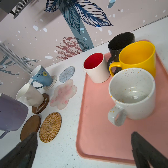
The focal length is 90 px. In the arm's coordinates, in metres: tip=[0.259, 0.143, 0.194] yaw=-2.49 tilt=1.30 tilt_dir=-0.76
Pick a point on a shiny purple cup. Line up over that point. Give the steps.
Shiny purple cup: at (3, 112)
Going straight down, the gripper lands at: (125, 161)
Error right in the image ≈ -0.246 m
Error up in the image ≈ 0.096 m
Image right, in the arm's axes = (cos(yaw), sin(yaw)) = (cos(-2.49), sin(-2.49)) = (-0.795, -0.606)
Image up, in the arm's axes = (-sin(yaw), cos(yaw)) = (0.606, -0.795)
Move = error right × image right + error up × image up = -0.246 × (-0.795, -0.606) + 0.096 × (0.606, -0.795) = (0.254, 0.073) m
Goal = tip + move = (0.259, 0.143) + (0.254, 0.073) = (0.513, 0.216) m
Distance to move = √(0.254² + 0.073²) = 0.264 m
Lined up already (within 0.02 m)? 0.264 ≥ 0.02, so no
